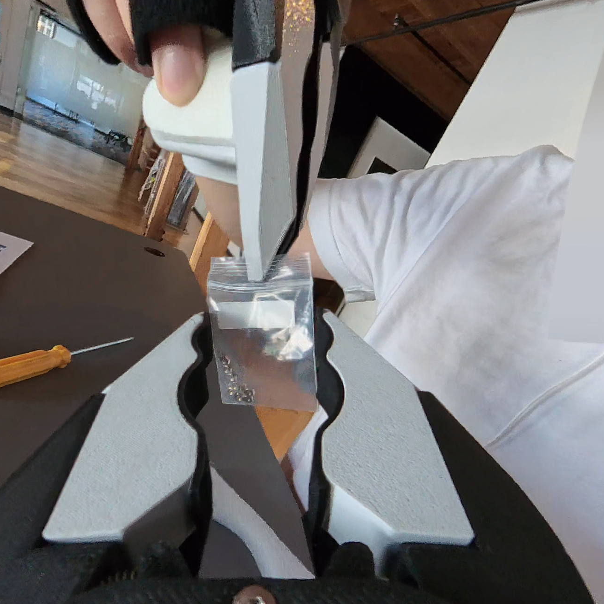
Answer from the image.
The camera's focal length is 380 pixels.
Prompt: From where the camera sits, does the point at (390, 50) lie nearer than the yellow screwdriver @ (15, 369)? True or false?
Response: False.

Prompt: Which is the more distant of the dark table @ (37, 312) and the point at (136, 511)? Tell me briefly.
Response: The more distant is the dark table @ (37, 312).

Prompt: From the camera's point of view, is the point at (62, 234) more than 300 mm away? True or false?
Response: True.

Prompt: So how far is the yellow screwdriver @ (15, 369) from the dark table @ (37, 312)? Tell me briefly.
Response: It's about 109 mm.

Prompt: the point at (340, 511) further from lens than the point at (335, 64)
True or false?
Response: False.

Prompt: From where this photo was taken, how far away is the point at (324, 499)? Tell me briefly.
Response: I'd estimate 68 mm.

